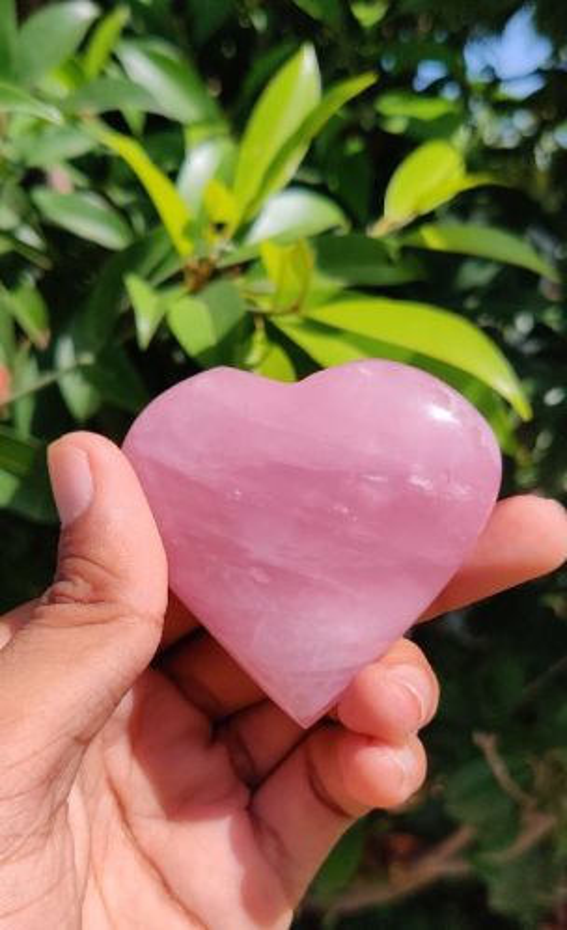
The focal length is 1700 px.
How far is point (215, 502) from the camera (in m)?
0.366
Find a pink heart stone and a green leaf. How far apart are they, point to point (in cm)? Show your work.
Pink heart stone: at (312, 513), depth ≈ 36.6 cm
Green leaf: at (429, 340), depth ≈ 39.7 cm
Offset in the image plane ≈ 4.8 cm
Depth offset = 39.7 − 36.6 = 3.1 cm
Distance = √(offset in the image plane² + depth offset²) = √(4.8² + 3.1²) = 5.7 cm
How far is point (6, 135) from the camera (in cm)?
42.2
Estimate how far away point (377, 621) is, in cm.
37.5
